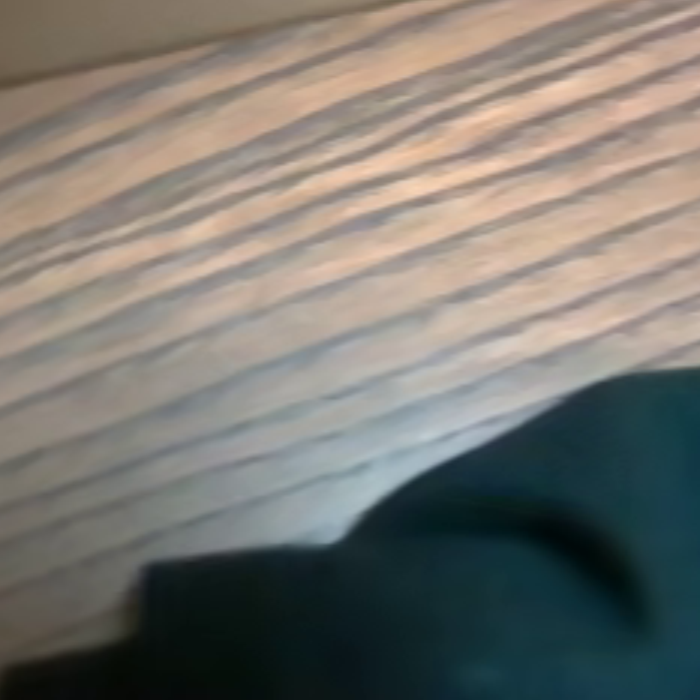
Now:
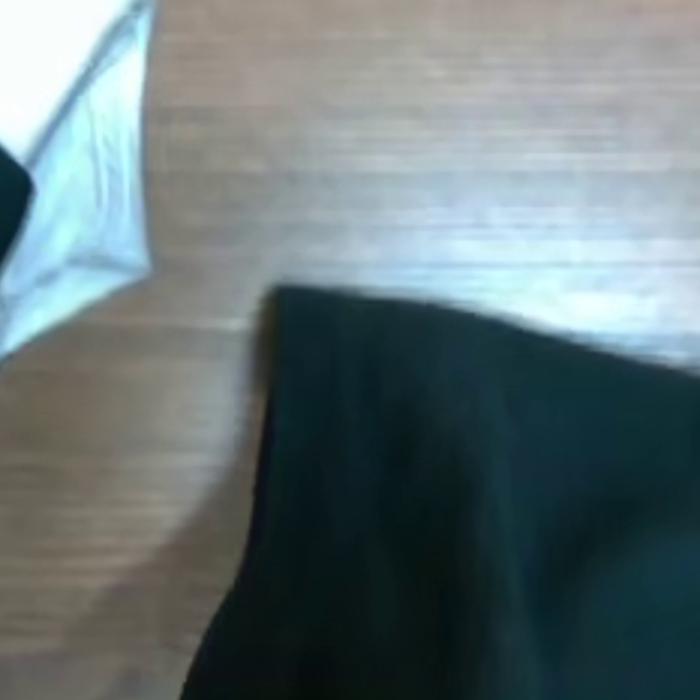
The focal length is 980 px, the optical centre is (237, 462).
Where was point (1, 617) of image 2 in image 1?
out of view
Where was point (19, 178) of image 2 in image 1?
out of view
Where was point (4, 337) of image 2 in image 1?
out of view
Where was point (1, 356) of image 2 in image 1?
out of view
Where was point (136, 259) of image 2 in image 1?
out of view
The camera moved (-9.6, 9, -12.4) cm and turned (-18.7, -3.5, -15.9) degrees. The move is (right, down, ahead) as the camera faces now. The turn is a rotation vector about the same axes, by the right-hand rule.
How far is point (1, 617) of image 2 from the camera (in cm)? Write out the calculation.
Same point in image 1: out of view, so can't triangulate
Depth ~ 26.0 cm
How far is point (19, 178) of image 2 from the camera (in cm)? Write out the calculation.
Same point in image 1: out of view, so can't triangulate
Depth ~ 20.0 cm
